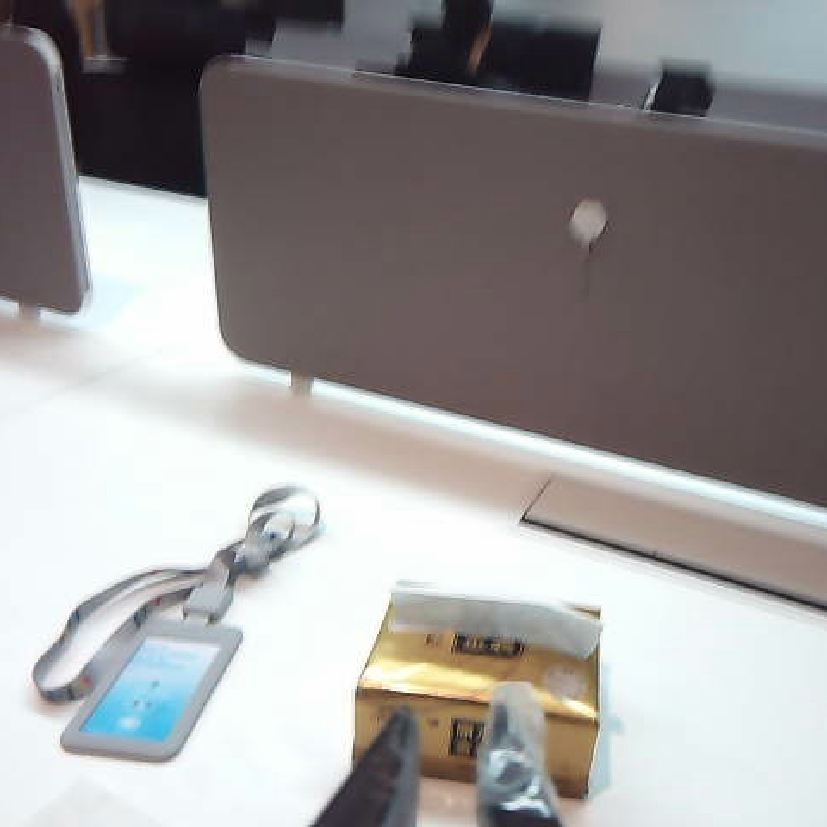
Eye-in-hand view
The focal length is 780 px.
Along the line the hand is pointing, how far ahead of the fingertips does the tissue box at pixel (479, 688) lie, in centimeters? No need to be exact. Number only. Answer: 23
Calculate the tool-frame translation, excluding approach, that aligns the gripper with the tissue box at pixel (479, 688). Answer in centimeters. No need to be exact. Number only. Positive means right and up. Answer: -2, -27
